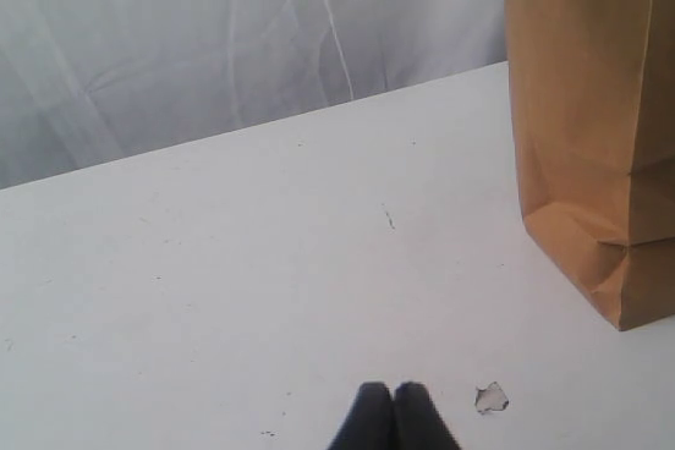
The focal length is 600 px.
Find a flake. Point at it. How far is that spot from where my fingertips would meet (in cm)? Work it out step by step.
Where the fingertips would meet: at (392, 426), depth ≈ 12.0 cm
Flake: at (490, 398), depth ≈ 38.4 cm
Forward = object depth − fingertip depth = 38.4 − 12.0 = 26.4 cm
Right of the fingertips ≈ 6.6 cm
Down from the fingertips ≈ 5.2 cm
Straight-line distance = √(forward² + right² + down²) = √(26.4² + 6.6² + 5.2²) = 27.7 cm
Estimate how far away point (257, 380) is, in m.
0.430
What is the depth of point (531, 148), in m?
0.418
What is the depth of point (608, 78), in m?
0.298
